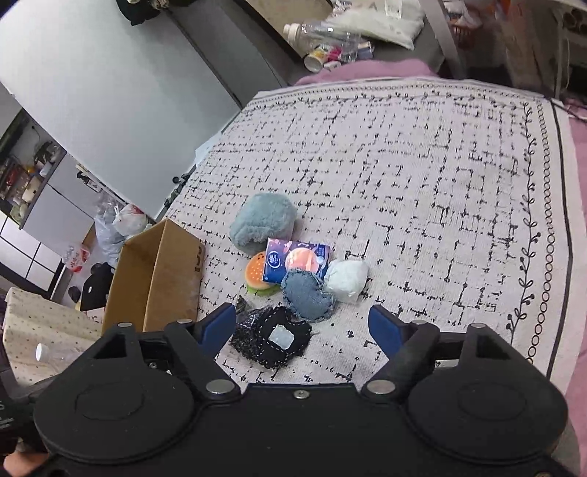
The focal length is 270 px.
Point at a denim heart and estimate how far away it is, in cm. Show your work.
Location: (308, 295)
Opposite edges: (289, 270), (323, 319)
Span in the image = √((323 - 289)² + (319 - 270)²) = 60 px
Real span ≈ 6.4 cm
Depth = focal length · real span / span in the image = 270 · 6.4 / 60 = 28.8 cm
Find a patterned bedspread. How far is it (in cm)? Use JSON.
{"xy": [421, 176], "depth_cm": 32.1}
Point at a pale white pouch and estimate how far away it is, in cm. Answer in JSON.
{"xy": [347, 280], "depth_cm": 26.7}
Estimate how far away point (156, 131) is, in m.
1.274
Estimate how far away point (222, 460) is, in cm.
3.5
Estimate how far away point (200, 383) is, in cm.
5.6
